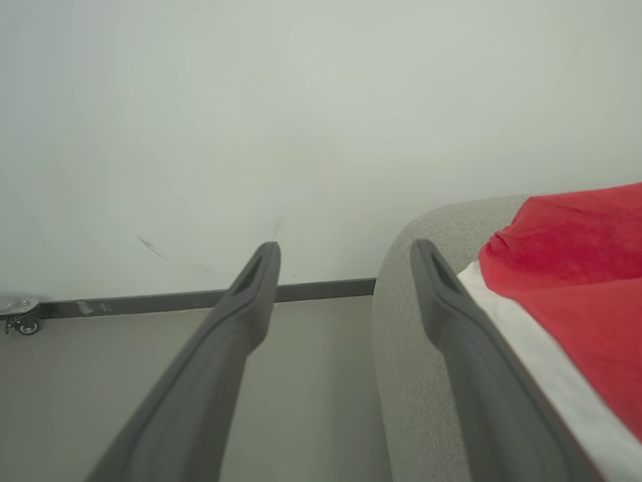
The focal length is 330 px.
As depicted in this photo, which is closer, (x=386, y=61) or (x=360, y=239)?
(x=386, y=61)

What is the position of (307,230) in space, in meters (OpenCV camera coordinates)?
(-0.028, -0.021, 0.692)

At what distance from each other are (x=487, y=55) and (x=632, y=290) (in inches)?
21.03

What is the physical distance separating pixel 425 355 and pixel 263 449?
0.387 metres

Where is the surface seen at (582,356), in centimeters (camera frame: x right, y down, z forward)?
(9.6, 4.2, 11.3)

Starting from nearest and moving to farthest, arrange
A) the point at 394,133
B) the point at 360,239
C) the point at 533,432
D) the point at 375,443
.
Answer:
1. the point at 533,432
2. the point at 375,443
3. the point at 394,133
4. the point at 360,239

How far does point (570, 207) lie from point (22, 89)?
2.540ft

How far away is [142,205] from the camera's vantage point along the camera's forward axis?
661mm

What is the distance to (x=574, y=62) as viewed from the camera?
52.9 centimetres

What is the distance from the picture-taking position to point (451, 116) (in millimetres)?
578

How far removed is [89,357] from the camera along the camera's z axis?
682 millimetres

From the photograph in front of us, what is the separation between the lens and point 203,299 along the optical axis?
0.776 m

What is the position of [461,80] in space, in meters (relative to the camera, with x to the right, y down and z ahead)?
(0.228, -0.261, 0.549)

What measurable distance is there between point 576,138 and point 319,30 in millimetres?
488

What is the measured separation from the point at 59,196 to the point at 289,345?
53.8cm

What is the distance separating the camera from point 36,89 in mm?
558

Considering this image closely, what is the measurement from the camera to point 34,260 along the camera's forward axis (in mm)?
717

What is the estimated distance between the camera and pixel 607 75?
0.536 m

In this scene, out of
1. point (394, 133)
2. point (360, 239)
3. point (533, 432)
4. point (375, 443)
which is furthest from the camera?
point (360, 239)

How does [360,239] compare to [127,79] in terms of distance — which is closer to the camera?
[127,79]

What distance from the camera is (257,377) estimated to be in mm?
616

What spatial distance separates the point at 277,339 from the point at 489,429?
670mm

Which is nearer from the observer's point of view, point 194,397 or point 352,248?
point 194,397
